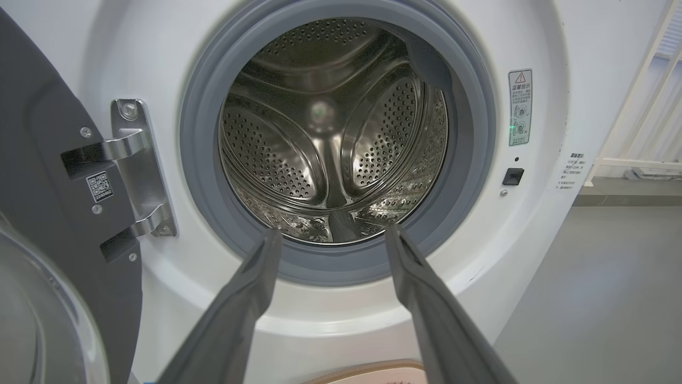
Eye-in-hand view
[INFO] the point at 568,73 observed depth: 9 inches
[INFO] point-to-point distance the point at 597,186–the point at 606,24: 49 inches
[INFO] lens-to-point at 185,120 distance: 8 inches
[INFO] lens-to-point at 458,16 distance: 8 inches
[INFO] estimated depth of the point at 162,69: 8 inches
[INFO] camera range to the point at 597,186: 43 inches
